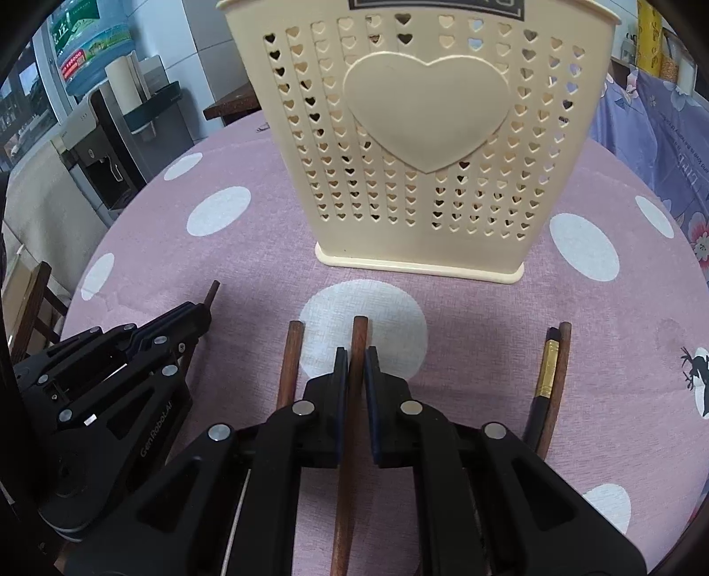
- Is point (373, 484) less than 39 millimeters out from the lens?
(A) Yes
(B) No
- B
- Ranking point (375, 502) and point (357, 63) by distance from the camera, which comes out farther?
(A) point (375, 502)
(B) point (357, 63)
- A
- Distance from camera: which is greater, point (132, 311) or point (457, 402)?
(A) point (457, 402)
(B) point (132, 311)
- B
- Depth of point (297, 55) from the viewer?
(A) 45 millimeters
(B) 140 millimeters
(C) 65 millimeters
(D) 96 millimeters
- C
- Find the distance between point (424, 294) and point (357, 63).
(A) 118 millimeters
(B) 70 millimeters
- A
